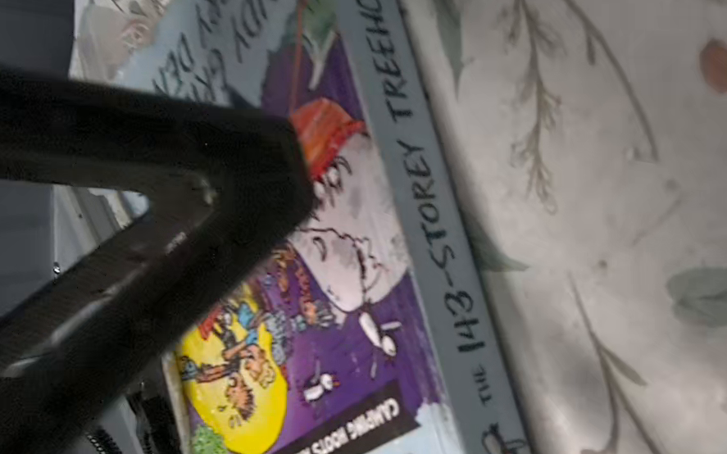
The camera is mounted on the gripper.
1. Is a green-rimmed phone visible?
no
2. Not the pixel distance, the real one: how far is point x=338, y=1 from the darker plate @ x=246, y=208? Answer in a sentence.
I can't find the darker plate in this picture.
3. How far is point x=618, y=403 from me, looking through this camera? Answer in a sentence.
Along the camera's viewing axis, point x=618, y=403 is 100 mm out.
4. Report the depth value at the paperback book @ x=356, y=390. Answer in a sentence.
From the lens, the paperback book @ x=356, y=390 is about 137 mm away.
